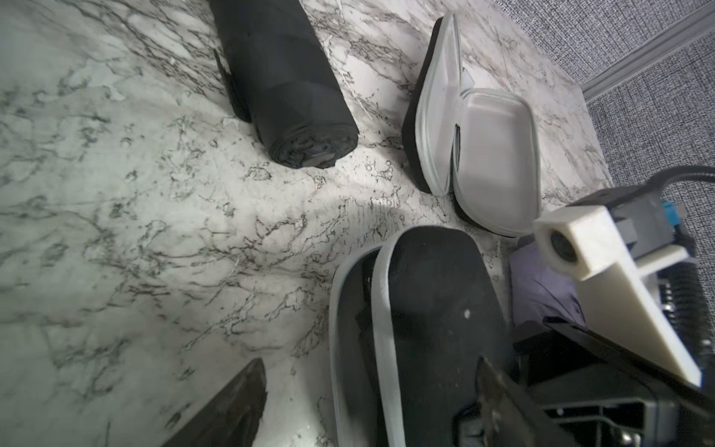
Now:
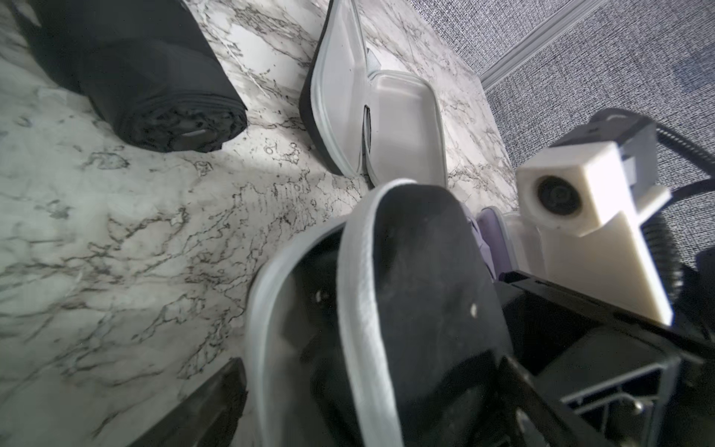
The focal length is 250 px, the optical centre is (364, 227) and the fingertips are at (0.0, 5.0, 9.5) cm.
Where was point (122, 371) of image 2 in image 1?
[257, 341]
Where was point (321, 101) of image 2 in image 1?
[425, 127]
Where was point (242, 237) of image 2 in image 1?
[344, 244]
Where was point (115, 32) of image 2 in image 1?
[279, 78]
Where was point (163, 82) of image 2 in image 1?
[308, 116]
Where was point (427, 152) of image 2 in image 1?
[518, 173]
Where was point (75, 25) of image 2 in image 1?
[254, 74]
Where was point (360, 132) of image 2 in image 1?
[449, 151]
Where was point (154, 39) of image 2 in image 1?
[303, 81]
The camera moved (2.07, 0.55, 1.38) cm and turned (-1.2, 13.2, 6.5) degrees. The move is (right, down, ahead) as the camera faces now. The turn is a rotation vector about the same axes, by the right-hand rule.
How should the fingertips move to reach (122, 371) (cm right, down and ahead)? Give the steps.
Match in image 1: (257, 341)
Lens distortion: small
Without the rotation = (257, 341) rotated by (1.2, -13.2, -6.5) degrees = (198, 366)
Parallax in x = 198 - 122 = 76 px
Pixels from centre = 198 - 364 = -166 px
Depth = (focal length * move right - pixels from centre * move ahead) / parallax = (250 * 2.07 - (-166) * 1.38) / 76 = (517.5 - (-229.08)) / 76 = 746.58 / 76 = 9.8 cm
Right of the camera ≈ -9.6 cm
Down from the camera ≈ 5.3 cm
Offset = (right, down, depth) - fingertips = (-9.6, 5.3, 9.8) - (0.0, 5.0, 9.5) = (-9.6, 0.3, 0.3) cm
If I closed now, would that point be between the fingertips? no
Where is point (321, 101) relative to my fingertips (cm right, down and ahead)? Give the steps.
Match in image 1: (425, 127)
Lens distortion: small
Without the rotation = (425, 127) rotated by (1.2, -13.2, -6.5) degrees = (355, 120)
Parallax in x = 355 - 321 = 34 px
Pixels from centre = 355 - 364 = -9 px
Depth = (focal length * move right - pixels from centre * move ahead) / parallax = (250 * 2.07 - (-9) * 1.38) / 34 = (517.5 - (-12.42)) / 34 = 529.92 / 34 = 15.6 cm
Right of the camera ≈ -2.7 cm
Down from the camera ≈ -7.4 cm
Offset = (right, down, depth) - fingertips = (-2.7, -7.4, 15.6) - (0.0, 5.0, 9.5) = (-2.7, -12.4, 6.1) cm
If I closed now, would that point be between the fingertips? no
